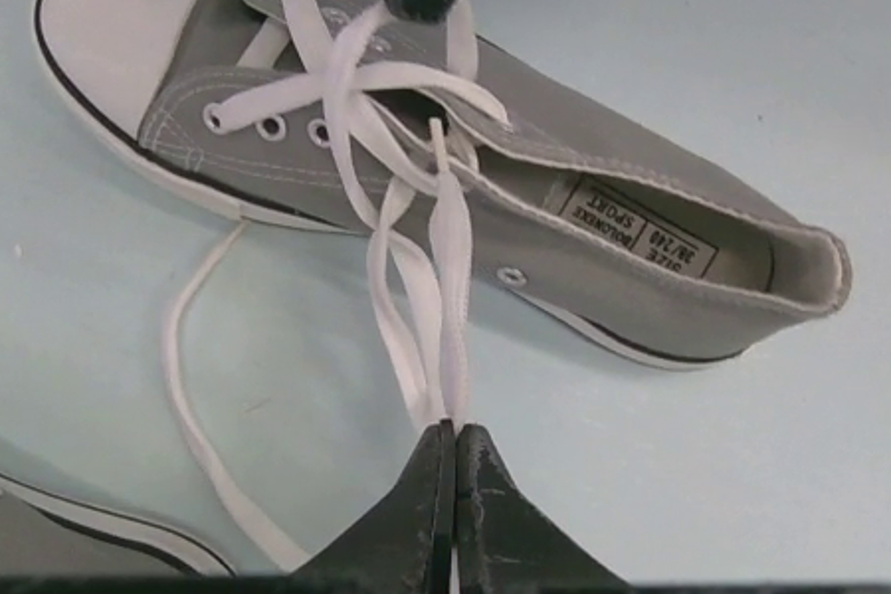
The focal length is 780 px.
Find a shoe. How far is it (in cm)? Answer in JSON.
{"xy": [200, 46], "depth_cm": 22.5}
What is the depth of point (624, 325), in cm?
22.6
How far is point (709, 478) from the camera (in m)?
0.261
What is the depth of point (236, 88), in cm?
21.5
